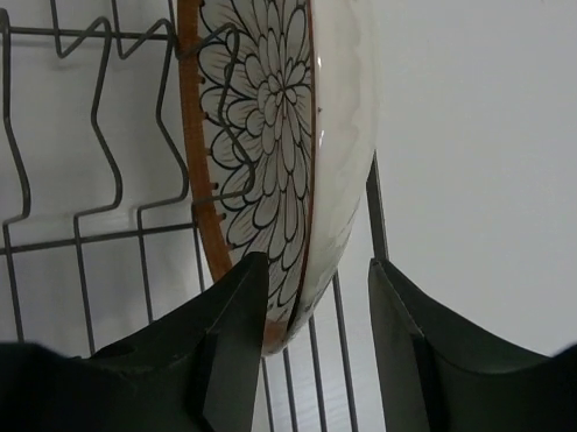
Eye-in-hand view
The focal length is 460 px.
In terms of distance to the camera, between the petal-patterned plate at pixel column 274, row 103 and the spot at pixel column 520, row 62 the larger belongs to the spot at pixel column 520, row 62.
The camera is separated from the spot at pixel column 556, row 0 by seventeen inches.
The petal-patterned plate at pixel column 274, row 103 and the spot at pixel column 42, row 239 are six inches apart.
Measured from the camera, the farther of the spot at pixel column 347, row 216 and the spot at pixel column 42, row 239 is the spot at pixel column 42, row 239.
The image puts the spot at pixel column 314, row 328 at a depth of thirteen inches.
